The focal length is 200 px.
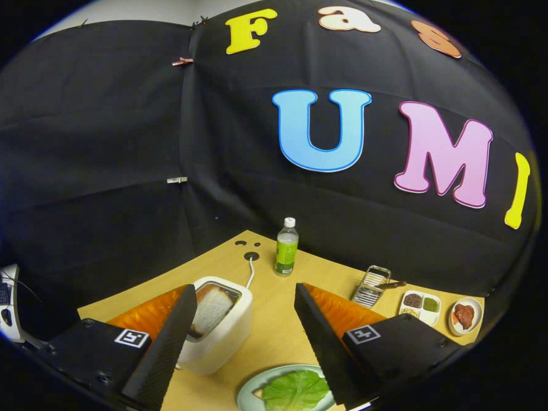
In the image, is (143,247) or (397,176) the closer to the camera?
(397,176)

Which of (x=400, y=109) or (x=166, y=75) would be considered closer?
(x=400, y=109)

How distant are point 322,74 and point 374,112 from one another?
218mm

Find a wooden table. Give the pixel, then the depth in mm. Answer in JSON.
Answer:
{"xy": [272, 338], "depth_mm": 372}

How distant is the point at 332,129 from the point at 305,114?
10.8 cm

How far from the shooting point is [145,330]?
0.227ft

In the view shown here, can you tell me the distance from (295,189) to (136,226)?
0.715 m

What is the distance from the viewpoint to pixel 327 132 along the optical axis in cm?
59.5

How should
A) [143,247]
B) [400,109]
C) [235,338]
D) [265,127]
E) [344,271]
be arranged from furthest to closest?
[143,247]
[265,127]
[344,271]
[400,109]
[235,338]

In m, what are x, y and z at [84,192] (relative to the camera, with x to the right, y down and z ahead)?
(-0.728, -0.063, 0.532)

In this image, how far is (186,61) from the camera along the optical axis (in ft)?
2.291

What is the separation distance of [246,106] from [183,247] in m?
0.861

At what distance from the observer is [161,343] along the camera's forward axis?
62 millimetres

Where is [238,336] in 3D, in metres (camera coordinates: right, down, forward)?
(-0.056, 0.285, 0.304)

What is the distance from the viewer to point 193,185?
0.941 metres

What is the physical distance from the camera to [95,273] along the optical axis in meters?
0.590

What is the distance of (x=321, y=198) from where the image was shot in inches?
27.08

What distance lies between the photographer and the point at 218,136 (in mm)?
822
